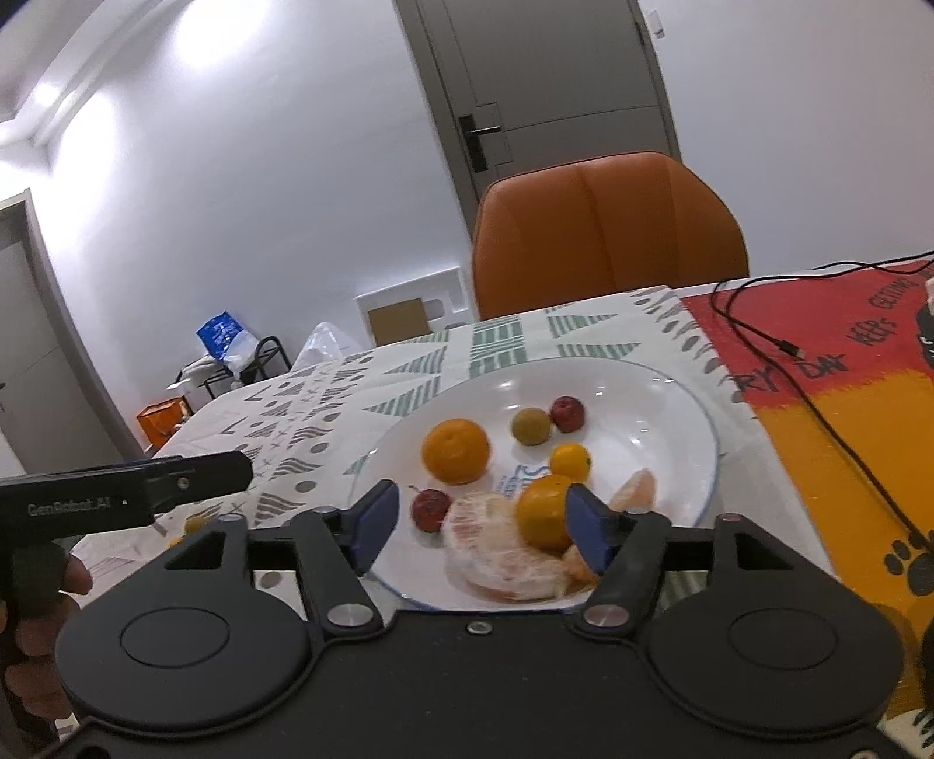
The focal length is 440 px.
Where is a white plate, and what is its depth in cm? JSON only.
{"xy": [643, 420], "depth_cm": 25.9}
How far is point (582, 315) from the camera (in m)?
0.47
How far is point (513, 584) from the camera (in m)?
0.18
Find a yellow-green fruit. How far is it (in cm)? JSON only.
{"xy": [530, 425], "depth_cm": 28.7}
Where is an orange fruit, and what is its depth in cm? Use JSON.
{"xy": [455, 449], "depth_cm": 26.6}
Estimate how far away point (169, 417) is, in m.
2.03
